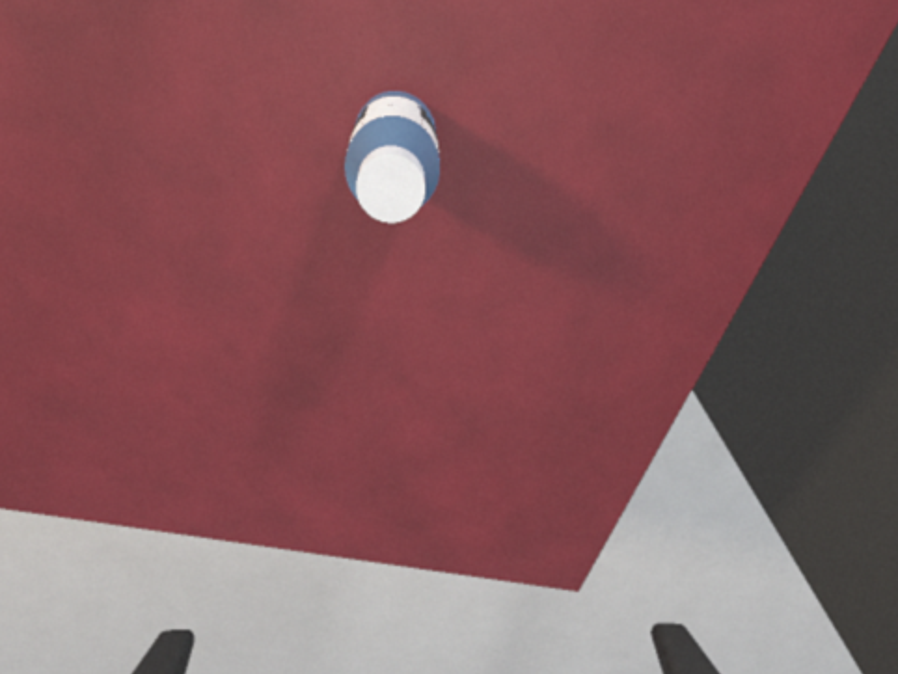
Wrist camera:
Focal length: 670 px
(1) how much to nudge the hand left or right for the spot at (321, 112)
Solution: Left by 2.0 inches.
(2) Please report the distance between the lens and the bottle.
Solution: About 11.2 inches.
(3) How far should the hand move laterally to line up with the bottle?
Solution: Left by 0.4 inches.
